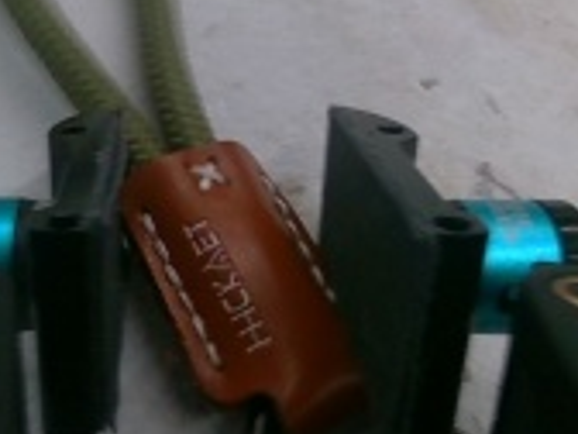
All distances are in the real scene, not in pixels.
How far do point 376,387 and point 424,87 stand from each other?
0.195ft

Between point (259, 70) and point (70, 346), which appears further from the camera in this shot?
point (259, 70)

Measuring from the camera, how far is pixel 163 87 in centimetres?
10.5

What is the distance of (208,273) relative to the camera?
0.288 feet

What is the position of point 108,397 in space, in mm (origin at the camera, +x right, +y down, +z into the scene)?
(-20, 19, 80)

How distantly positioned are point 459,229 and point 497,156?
50mm

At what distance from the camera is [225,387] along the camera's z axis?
89mm

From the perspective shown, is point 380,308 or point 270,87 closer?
point 380,308

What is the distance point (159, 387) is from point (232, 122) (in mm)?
43

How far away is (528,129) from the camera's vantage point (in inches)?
5.01

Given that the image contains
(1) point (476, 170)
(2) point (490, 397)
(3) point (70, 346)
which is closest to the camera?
(3) point (70, 346)

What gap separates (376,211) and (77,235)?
0.106 ft

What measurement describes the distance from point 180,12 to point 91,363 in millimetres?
73

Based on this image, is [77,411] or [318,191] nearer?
[77,411]

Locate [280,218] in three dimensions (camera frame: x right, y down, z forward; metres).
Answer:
(-0.001, 0.000, 0.094)

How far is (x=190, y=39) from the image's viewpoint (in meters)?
0.12

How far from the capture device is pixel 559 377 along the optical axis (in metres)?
0.07

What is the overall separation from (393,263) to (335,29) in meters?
0.06

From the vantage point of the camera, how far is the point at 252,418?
9.5 cm

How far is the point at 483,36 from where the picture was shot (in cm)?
13.4

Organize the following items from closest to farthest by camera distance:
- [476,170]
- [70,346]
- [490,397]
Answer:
[70,346] → [490,397] → [476,170]

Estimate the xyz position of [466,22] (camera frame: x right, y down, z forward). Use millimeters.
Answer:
(30, -34, 135)

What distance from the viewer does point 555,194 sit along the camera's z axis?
12.2cm
